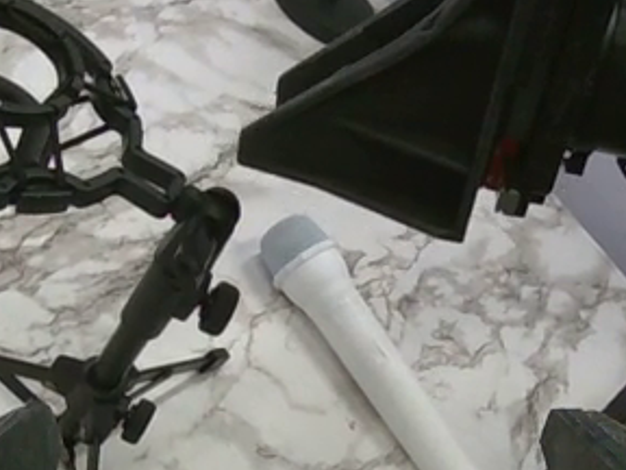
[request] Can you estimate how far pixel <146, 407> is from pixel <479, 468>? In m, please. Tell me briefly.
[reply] Around 0.264 meters.
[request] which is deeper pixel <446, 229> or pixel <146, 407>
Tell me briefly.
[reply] Pixel <146, 407> is the farther one.
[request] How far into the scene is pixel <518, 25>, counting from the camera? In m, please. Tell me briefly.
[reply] I'd estimate 0.236 meters.
